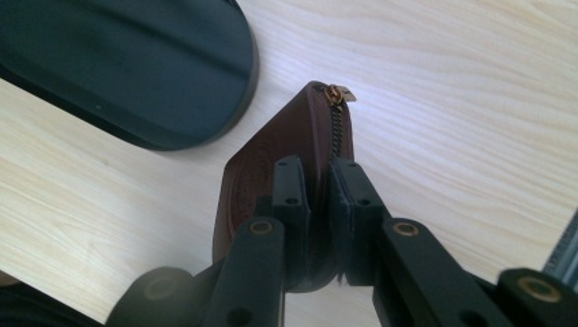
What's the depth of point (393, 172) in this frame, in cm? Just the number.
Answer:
25.8
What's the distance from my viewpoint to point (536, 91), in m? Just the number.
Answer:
0.242
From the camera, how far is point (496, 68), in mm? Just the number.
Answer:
244
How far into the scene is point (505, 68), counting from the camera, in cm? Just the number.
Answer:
24.3
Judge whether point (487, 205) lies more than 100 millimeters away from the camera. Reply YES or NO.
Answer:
YES
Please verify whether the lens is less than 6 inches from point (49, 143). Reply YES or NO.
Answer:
NO
